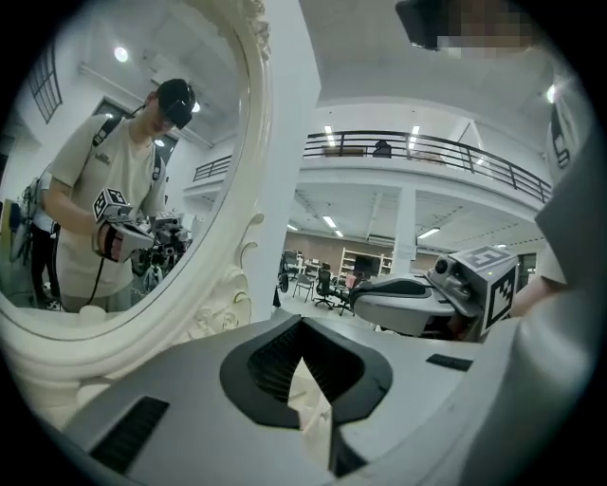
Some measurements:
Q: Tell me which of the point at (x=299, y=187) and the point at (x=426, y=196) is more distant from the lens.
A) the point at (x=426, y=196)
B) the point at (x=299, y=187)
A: B
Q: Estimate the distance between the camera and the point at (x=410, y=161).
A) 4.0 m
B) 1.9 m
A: B
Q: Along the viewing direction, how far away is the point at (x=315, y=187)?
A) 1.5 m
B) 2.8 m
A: B
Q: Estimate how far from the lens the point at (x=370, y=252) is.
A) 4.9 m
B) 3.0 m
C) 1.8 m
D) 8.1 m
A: A
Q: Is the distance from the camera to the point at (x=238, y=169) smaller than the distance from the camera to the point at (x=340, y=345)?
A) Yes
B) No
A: B
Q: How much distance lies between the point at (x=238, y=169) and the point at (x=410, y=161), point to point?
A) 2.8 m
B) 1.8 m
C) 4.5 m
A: A
